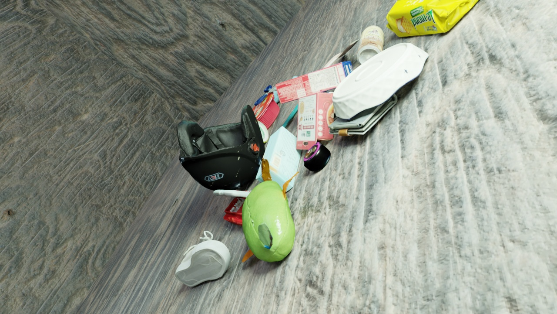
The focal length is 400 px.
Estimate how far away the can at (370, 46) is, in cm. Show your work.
Endpoints: (369, 25), (363, 63)
Actual size ≈ 9.2 cm
Size in the image = sqrt((369 - 363)^2 + (63 - 25)^2) = 38 px
Depth = focal length * actual size / size in the image = 400 * 9.2 / 38 = 96.8 cm
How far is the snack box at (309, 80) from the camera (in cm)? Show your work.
Endpoints: (277, 95), (352, 70)
Actual size ≈ 20.3 cm
Size in the image = sqrt((352 - 277)^2 + (95 - 70)^2) = 79 px
Depth = focal length * actual size / size in the image = 400 * 20.3 / 79 = 102.8 cm
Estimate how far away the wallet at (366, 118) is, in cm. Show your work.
Endpoints: (329, 130), (397, 102)
Actual size ≈ 14.5 cm
Size in the image = sqrt((397 - 329)^2 + (130 - 102)^2) = 74 px
Depth = focal length * actual size / size in the image = 400 * 14.5 / 74 = 78.4 cm
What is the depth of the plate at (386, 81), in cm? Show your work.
Endpoints: (335, 115), (421, 48)
Actual size ≈ 21.4 cm
Size in the image = sqrt((421 - 335)^2 + (115 - 48)^2) = 109 px
Depth = focal length * actual size / size in the image = 400 * 21.4 / 109 = 78.5 cm
